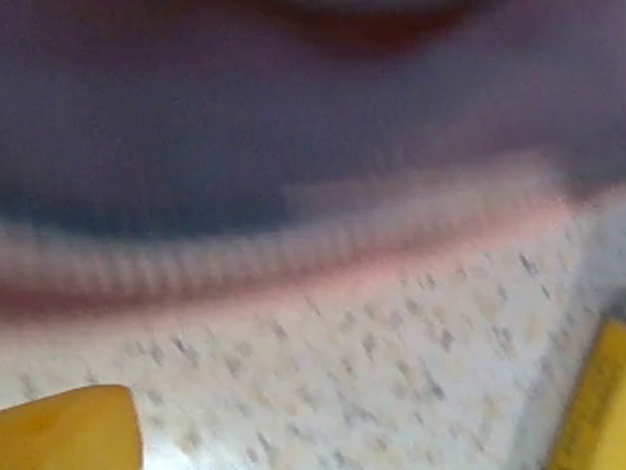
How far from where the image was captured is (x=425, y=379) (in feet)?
0.524

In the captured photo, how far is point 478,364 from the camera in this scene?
16.6cm

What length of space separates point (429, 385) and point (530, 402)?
3.3 cm

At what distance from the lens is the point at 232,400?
138 millimetres

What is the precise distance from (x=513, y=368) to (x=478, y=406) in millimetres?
12

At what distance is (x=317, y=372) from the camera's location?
0.145 meters

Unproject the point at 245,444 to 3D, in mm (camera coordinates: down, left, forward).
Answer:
(38, 12, 142)

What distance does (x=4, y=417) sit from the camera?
8.6 cm

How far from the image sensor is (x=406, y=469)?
0.536ft

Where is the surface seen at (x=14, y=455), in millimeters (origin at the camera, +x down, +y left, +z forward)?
(21, 29, 77)

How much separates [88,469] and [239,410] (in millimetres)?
55

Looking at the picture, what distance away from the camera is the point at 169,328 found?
5.05 inches

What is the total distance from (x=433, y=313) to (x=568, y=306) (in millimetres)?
42

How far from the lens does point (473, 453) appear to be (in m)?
0.173

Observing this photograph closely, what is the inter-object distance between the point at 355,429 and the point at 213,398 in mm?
33

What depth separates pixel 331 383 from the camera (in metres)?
0.148

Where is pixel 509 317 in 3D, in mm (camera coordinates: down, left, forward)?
(19, -45, 167)
